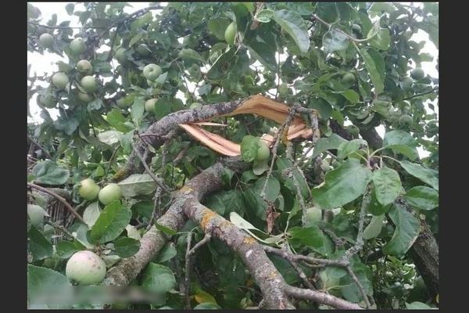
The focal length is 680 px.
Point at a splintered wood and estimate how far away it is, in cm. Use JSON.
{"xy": [249, 109], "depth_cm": 149.7}
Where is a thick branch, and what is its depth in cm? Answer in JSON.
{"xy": [320, 298], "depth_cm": 90.5}
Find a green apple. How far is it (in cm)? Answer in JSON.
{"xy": [85, 268], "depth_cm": 100.6}
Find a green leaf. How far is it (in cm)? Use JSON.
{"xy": [342, 185], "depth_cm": 108.6}
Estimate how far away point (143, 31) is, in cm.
178.0
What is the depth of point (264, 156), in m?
1.401
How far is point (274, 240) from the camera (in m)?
1.097
